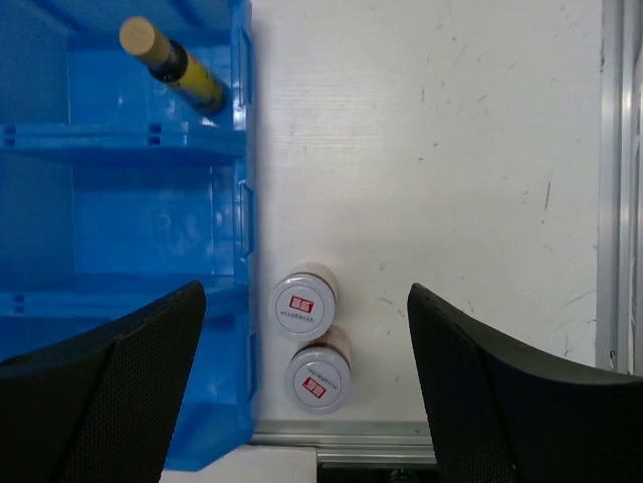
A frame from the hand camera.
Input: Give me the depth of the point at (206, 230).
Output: About 0.451 m from the camera.
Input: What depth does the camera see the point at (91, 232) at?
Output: About 0.461 m from the camera.
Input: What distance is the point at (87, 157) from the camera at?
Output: That's 0.390 m.
